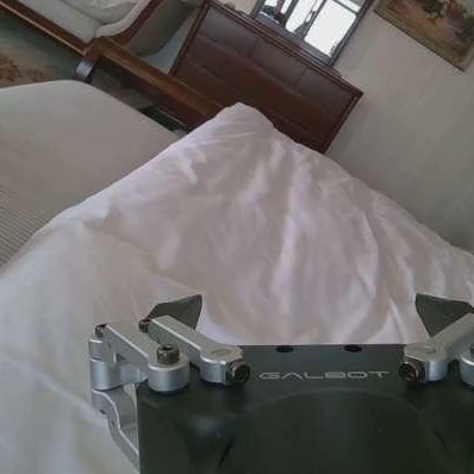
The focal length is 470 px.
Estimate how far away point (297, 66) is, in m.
3.00
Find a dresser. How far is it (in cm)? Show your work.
Location: (232, 60)
Endpoints: (189, 32), (339, 125)
Size in the image = sqrt((339 - 189)^2 + (125 - 32)^2) = 176 px
True size ≈ 112.5 cm
Depth = focal length * true size / size in the image = 470 * 112.5 / 176 = 300.4 cm
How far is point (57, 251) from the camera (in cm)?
41.2
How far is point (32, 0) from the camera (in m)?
2.71
